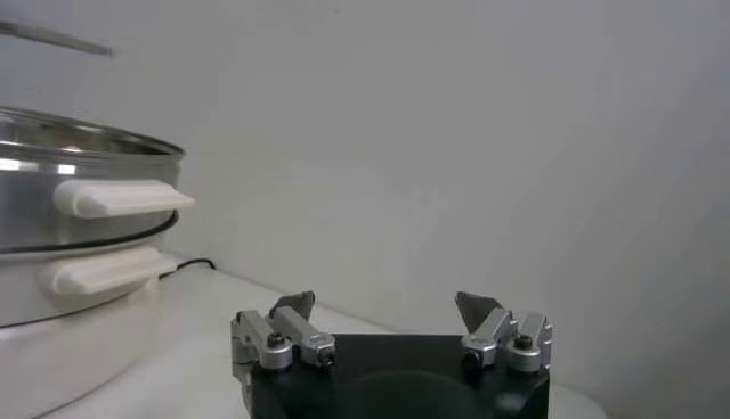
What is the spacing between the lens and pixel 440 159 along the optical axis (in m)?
0.542

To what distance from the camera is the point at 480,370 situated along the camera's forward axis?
145 millimetres

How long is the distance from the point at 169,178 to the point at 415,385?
30.4 cm

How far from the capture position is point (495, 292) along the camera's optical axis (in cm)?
53.7

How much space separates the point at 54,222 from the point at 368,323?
434mm

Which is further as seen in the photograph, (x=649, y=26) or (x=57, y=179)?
(x=649, y=26)

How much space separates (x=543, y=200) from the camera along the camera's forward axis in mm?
506

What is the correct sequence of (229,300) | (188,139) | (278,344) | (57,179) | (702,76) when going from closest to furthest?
1. (278,344)
2. (57,179)
3. (702,76)
4. (229,300)
5. (188,139)

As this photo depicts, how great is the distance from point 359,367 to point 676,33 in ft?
1.800

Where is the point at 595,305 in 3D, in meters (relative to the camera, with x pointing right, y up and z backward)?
(0.306, -0.128, -0.501)

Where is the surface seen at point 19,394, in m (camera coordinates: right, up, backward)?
(-0.258, -0.136, -0.276)

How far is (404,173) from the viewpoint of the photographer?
1.837 ft

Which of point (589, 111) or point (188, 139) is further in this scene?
point (188, 139)

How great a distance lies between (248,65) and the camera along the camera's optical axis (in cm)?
61.4

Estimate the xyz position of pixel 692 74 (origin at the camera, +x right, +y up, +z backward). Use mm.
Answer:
(387, 163, -443)

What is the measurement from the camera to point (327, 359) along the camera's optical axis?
14.5 cm

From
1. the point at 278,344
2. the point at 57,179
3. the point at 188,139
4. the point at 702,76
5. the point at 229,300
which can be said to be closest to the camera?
the point at 278,344

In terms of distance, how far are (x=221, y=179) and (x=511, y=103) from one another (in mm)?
479

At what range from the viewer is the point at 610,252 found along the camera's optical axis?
0.488 m

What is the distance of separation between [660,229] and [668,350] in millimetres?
160

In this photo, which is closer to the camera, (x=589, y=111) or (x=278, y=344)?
(x=278, y=344)

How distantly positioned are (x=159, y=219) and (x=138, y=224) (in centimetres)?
2.9

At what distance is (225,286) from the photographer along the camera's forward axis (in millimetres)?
608
